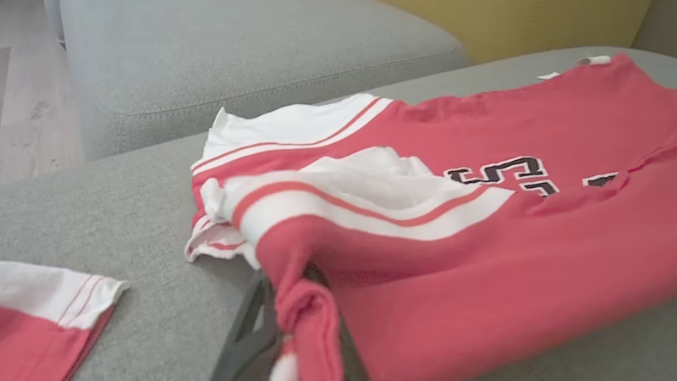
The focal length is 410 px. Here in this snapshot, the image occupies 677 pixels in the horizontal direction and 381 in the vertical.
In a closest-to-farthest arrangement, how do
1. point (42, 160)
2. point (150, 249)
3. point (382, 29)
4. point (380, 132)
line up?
point (150, 249), point (380, 132), point (382, 29), point (42, 160)

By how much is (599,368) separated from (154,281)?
0.19 metres

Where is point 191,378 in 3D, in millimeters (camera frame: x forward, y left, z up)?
(144, 56, -72)

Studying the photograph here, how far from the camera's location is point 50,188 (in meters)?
0.27

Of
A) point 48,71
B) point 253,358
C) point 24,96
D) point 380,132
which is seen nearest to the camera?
point 253,358

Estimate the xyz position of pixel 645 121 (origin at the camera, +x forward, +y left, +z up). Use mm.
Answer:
(319, -214, 47)

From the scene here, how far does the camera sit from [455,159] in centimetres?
27.8

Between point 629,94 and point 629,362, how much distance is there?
26.8 cm

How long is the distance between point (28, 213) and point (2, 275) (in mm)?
98

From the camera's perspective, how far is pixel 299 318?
7.8cm

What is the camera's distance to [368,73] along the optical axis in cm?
57.7

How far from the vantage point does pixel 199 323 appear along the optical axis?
6.50 inches

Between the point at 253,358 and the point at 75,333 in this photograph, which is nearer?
the point at 253,358

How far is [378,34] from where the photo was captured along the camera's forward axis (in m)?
0.62

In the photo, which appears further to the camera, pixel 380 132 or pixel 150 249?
pixel 380 132

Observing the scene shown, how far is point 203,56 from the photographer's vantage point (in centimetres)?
52.9

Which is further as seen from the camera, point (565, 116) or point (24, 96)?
point (24, 96)

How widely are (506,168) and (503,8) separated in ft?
1.64

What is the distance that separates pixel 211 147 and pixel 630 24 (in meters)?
0.78

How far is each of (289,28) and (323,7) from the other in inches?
4.83

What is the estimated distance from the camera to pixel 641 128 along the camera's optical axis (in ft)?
1.02

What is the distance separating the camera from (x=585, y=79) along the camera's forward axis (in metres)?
0.38

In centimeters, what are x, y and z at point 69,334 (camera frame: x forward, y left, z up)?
(15.0, 10.9, -5.8)
